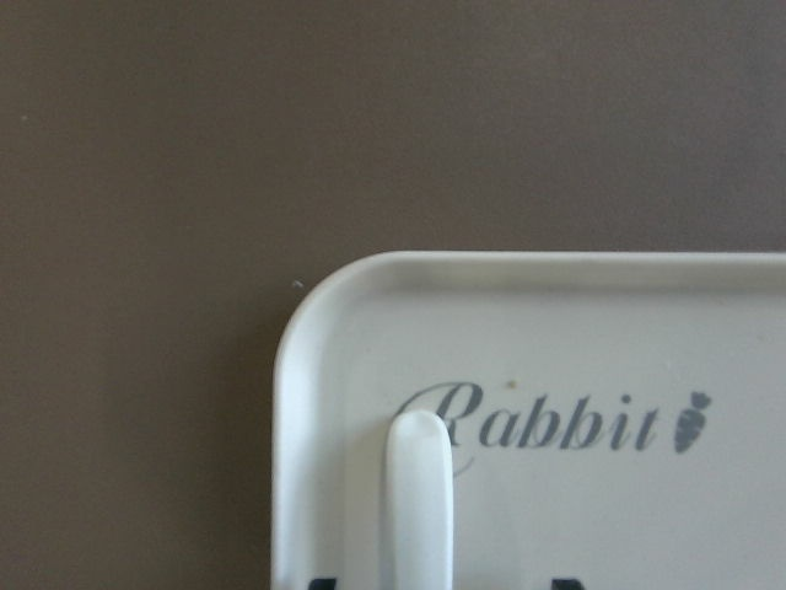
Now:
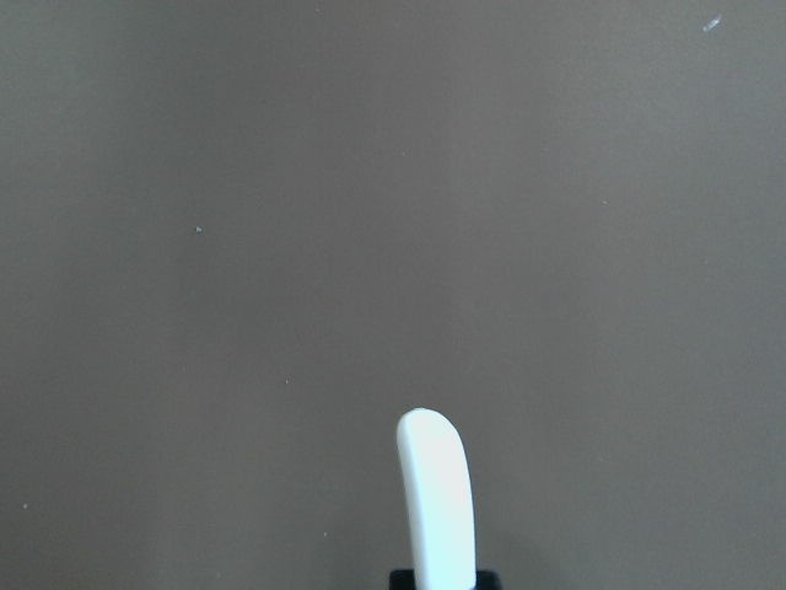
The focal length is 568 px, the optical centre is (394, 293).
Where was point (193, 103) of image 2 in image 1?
out of view
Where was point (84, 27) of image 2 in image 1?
out of view
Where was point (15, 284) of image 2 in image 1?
out of view
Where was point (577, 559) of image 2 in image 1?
out of view
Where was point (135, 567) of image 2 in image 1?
out of view
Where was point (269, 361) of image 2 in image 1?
out of view
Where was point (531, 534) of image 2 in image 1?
out of view
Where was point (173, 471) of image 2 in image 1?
out of view
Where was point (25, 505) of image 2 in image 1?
out of view
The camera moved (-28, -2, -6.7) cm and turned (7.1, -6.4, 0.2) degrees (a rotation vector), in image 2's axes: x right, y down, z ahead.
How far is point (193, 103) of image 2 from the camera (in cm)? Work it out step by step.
In image 1: out of view, so can't triangulate
Estimated depth ≈ 32.1 cm
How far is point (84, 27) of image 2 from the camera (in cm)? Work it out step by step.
In image 1: out of view, so can't triangulate
Estimated depth ≈ 34.1 cm
